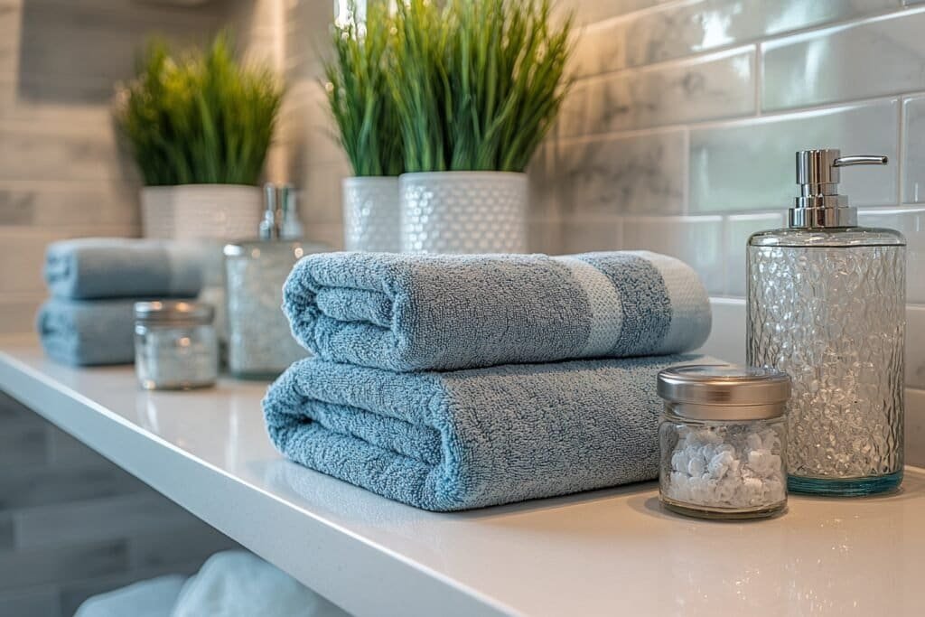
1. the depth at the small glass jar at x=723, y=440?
31.2in
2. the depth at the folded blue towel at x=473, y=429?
31.2in
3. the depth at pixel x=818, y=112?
39.3in
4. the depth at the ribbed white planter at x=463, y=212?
45.2in
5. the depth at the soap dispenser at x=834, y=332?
33.3in
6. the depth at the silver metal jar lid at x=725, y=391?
30.8in
